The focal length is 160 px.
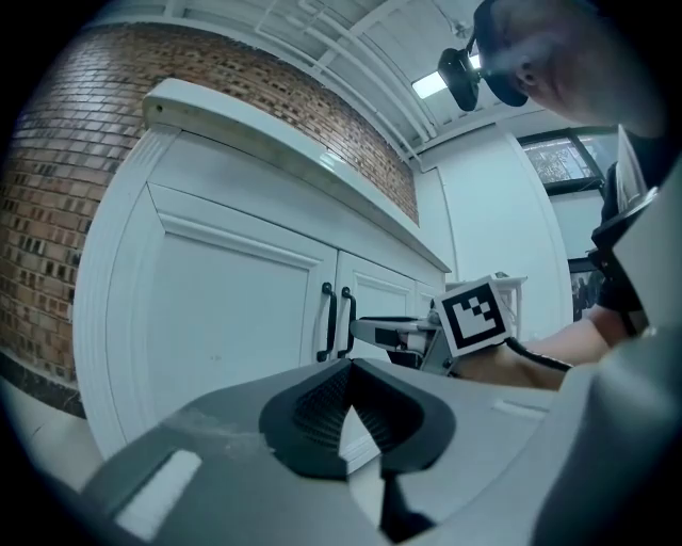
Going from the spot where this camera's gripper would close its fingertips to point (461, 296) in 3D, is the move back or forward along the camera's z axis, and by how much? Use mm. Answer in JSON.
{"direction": "forward", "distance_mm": 27}

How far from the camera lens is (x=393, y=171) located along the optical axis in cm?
148.8

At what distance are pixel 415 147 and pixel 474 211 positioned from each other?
1292mm

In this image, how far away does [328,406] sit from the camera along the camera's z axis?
74 mm

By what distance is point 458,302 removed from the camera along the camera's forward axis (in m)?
0.14

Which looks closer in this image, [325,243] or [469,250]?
[325,243]

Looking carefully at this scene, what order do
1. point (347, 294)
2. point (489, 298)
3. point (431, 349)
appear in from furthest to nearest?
point (347, 294)
point (431, 349)
point (489, 298)

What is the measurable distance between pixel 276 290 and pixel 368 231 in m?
0.22

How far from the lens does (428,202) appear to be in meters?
1.64

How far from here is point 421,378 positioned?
7.1 cm

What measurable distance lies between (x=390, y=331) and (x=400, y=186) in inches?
69.26

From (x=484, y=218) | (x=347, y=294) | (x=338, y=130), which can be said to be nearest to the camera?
(x=347, y=294)

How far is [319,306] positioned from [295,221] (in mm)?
135

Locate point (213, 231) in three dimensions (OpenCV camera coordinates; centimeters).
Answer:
(-15.5, -5.1, 15.7)

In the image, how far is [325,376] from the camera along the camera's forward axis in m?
0.08

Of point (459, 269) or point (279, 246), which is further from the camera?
point (459, 269)

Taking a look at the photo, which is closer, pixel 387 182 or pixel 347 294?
pixel 347 294

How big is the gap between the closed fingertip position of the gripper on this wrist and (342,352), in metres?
0.17

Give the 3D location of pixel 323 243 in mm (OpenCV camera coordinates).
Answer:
(-34, -52, 262)

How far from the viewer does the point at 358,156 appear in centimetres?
113.1

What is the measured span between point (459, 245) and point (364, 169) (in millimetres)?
1105

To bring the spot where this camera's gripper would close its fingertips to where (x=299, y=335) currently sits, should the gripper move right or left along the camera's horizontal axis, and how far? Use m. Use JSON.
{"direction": "left", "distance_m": 0.071}

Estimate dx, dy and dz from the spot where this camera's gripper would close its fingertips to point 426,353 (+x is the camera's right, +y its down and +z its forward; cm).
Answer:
(8.8, 3.8, 5.4)

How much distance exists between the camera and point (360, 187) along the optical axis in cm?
27.0

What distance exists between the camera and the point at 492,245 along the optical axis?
1.09 metres

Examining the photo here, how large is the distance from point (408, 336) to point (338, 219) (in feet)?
0.73

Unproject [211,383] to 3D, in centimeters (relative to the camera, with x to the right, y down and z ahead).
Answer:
(-15.7, 12.9, 13.6)
